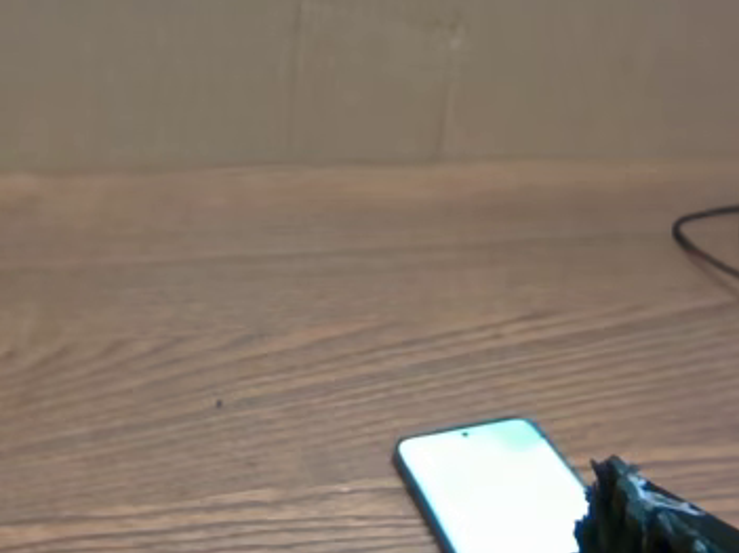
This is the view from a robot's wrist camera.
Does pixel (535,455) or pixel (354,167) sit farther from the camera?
pixel (354,167)

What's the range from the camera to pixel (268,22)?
around 564mm

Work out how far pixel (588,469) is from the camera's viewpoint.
around 348mm

